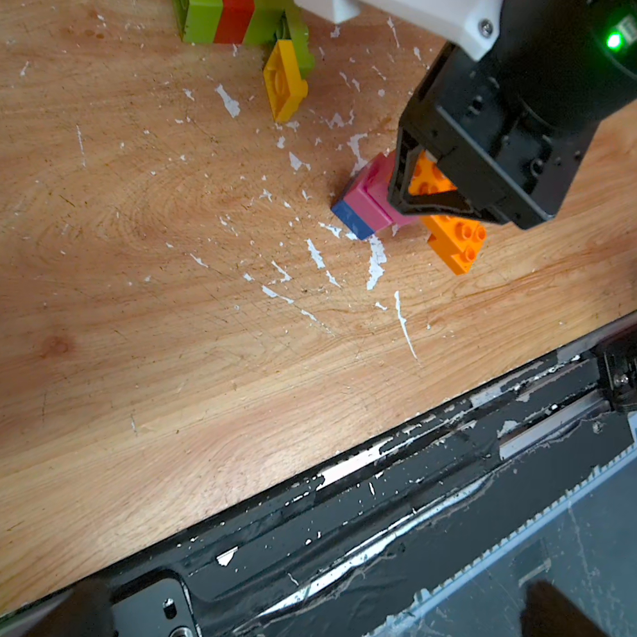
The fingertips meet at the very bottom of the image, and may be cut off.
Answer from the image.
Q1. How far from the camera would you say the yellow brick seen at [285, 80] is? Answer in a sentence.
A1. From the look of it, the yellow brick seen at [285, 80] is 26.1 centimetres from the camera.

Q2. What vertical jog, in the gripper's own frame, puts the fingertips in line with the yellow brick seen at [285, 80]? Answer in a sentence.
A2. The up/down move of the end effector in its own frame that lines it up with the yellow brick seen at [285, 80] is 11.1 centimetres up.

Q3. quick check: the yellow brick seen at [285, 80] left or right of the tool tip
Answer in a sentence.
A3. Horizontally, the yellow brick seen at [285, 80] is offset from the gripper to the left.

